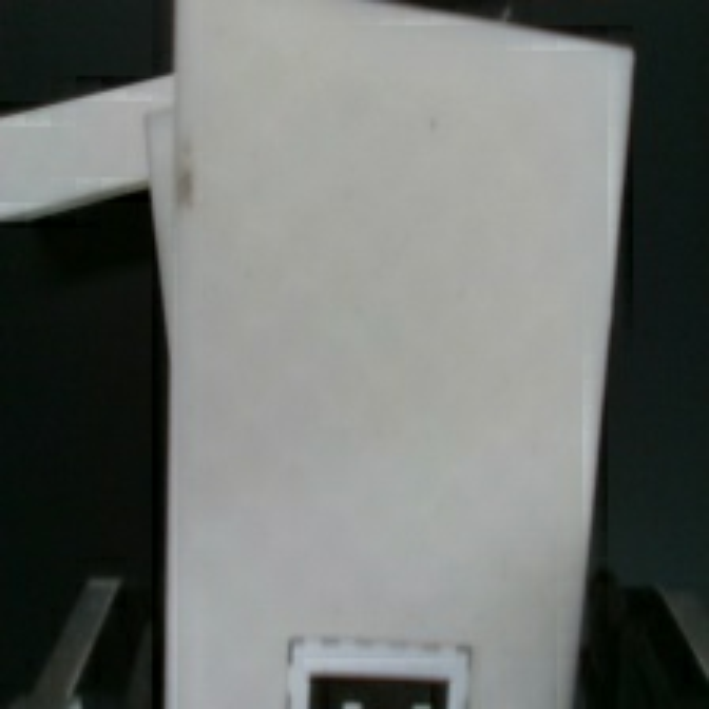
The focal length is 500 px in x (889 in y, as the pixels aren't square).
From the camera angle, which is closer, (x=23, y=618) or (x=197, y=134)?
(x=197, y=134)

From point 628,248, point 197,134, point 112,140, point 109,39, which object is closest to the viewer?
point 197,134

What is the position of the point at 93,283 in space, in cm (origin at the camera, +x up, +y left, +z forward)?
(1.6, 11.7, 22.0)

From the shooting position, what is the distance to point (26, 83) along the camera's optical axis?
0.21 metres

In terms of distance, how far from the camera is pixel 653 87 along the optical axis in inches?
9.14

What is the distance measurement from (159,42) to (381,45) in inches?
7.14

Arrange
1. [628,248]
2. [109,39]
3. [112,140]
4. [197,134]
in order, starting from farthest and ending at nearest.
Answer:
[628,248] > [109,39] > [112,140] > [197,134]

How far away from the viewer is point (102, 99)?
0.19m

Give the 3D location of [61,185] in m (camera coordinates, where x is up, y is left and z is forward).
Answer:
(0.034, 0.111, 0.187)

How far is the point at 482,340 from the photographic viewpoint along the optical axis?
6.3cm

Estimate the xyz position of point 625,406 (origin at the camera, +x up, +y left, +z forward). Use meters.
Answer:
(-0.016, -0.130, 0.246)

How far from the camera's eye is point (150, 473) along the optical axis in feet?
0.75

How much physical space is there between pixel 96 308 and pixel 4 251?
0.04m

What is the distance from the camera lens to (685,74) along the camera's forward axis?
9.16 inches

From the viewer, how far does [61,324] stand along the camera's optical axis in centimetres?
22.0

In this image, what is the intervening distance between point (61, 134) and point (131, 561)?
0.11m

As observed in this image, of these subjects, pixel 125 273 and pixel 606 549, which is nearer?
pixel 125 273

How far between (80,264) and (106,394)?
34 millimetres

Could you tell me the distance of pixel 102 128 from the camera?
0.19 m

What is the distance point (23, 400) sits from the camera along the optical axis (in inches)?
8.72

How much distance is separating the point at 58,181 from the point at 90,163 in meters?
0.01

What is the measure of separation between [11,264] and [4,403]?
35 mm
